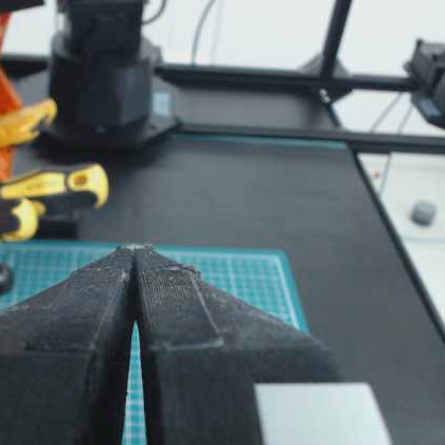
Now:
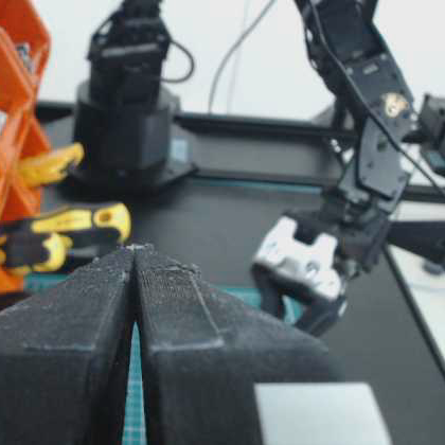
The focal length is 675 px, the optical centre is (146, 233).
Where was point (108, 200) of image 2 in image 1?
[84, 161]
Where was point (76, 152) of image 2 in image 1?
[48, 108]
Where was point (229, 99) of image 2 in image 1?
[213, 48]
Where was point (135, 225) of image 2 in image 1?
[114, 187]
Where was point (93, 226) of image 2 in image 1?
[67, 190]
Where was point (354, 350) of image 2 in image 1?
[348, 311]
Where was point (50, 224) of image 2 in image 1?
[20, 189]
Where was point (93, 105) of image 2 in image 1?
[68, 57]
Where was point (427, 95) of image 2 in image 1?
[419, 41]
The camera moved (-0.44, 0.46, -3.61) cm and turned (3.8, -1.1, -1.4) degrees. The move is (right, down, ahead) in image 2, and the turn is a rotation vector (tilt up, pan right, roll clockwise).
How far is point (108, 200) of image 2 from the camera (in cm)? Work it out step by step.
In image 1: (84, 161)
Lens distortion: small
With the camera's turn undone = (84, 161) rotated by (-3.8, 1.1, 1.4) degrees = (99, 205)
Disparity in x = 99 - 108 = -9 px, too small to triangulate
Depth ≈ 78.2 cm
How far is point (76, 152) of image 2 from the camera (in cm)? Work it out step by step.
In image 1: (48, 108)
Lens distortion: small
With the camera's turn undone = (48, 108) rotated by (-3.8, 1.1, 1.4) degrees = (65, 152)
Disparity in x = 65 - 76 = -11 px
Pixels from centre = 65 - 146 = -81 px
Depth = (focal length * move right - pixels from centre * move ahead) / disparity = (675 * (-0.44) - (-81) * (-3.61)) / (-11) = (-297 - 292.41) / (-11) = -589.41 / (-11) = 53.6 cm
